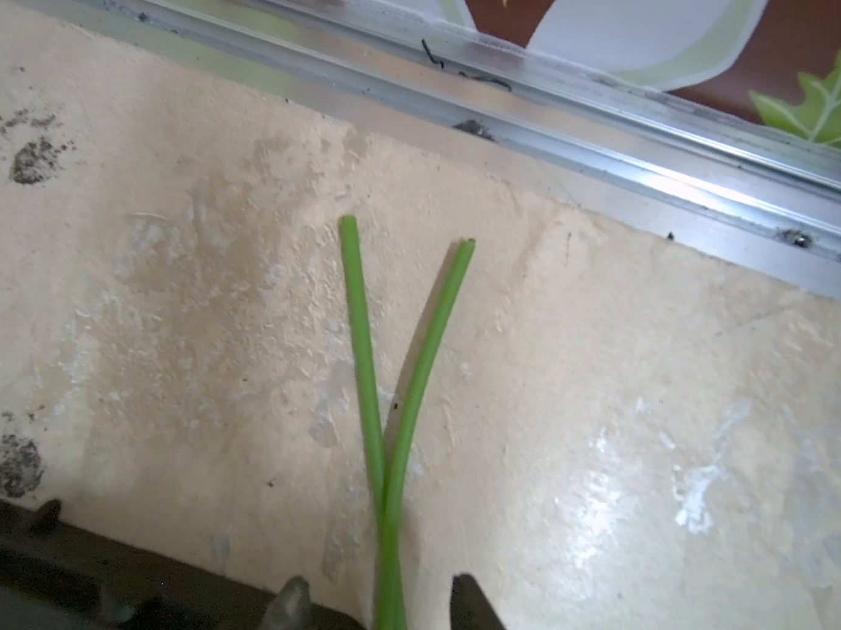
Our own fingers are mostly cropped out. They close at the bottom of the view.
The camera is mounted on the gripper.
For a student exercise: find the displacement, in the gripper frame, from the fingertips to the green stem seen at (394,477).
Travel 4 millimeters to the right, 7 millimeters up and 32 millimeters forward.
